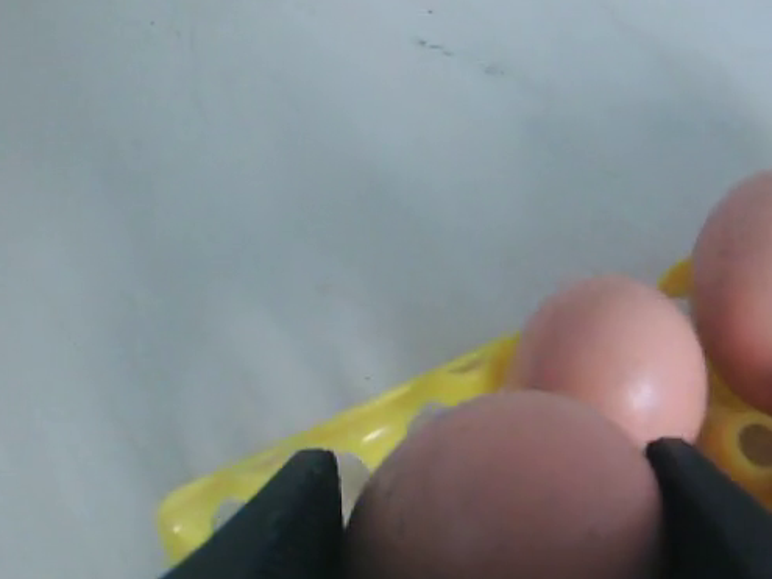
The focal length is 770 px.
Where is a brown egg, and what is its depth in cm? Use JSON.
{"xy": [501, 543], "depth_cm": 9.2}
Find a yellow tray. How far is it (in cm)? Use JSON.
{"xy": [754, 447], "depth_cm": 16.6}
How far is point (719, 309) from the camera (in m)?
0.17
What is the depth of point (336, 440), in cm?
17.8
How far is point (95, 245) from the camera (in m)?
0.24
